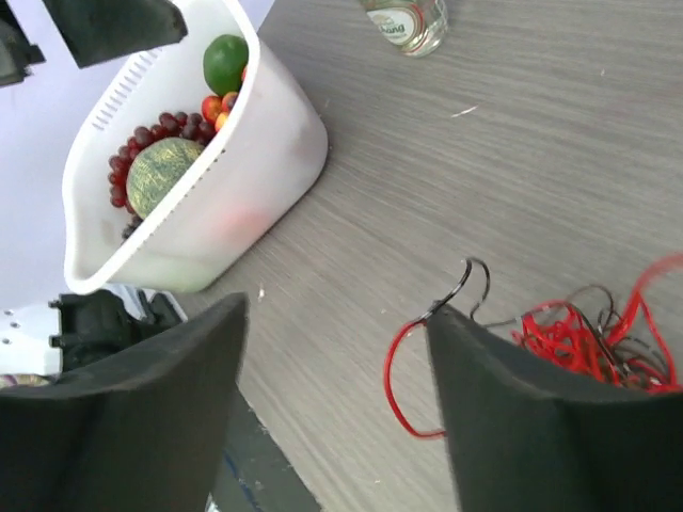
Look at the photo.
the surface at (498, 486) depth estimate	3.2 inches.
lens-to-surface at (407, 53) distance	17.2 inches.
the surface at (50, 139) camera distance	24.0 inches.
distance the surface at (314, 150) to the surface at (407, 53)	5.5 inches.
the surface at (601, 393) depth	2.6 inches.
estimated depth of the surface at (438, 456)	12.7 inches.
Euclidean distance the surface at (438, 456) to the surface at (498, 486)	10.5 inches.
